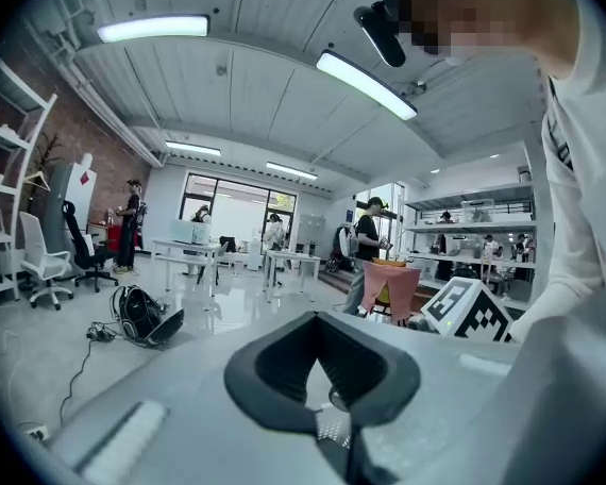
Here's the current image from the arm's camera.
For the spot at pixel 182,153 versus the spot at pixel 226,109, closer to the camera is the spot at pixel 226,109.
Taking the spot at pixel 333,293 as the reference, the spot at pixel 460,174 is farther away by 1.10 m.
Measured from the camera, the spot at pixel 246,212 is 4.66 m away.
The vector from the spot at pixel 333,293 to the spot at pixel 460,174 has a length of 6.78 m.
Along the camera's viewing axis, the spot at pixel 172,154 is 3.56 m out.
Relative to the camera, the spot at pixel 228,254 sits at a depth of 4.25 m.
The real-world distance between the spot at pixel 246,212 and the spot at pixel 182,153 is approximately 2.50 m.
The direct distance between the spot at pixel 228,254 and the spot at pixel 172,154 works out to 3.33 m.
